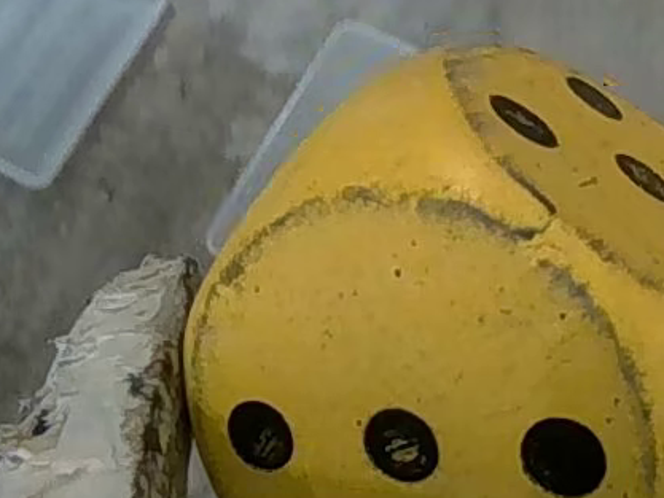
estimated depth of the spot at pixel (120, 193):
73.8 cm
estimated depth of the spot at pixel (247, 7):
77.8 cm
estimated depth of the spot at pixel (599, 53):
72.0 cm
estimated depth of the spot at pixel (72, 212):
73.8 cm
estimated depth of the spot at pixel (23, 374):
69.8 cm
estimated depth of the spot at pixel (35, 282):
72.3 cm
lens-to-spot at pixel (16, 366) distance:
70.2 cm
the spot at pixel (35, 282) to the spot at pixel (23, 374) dist:
6.6 cm
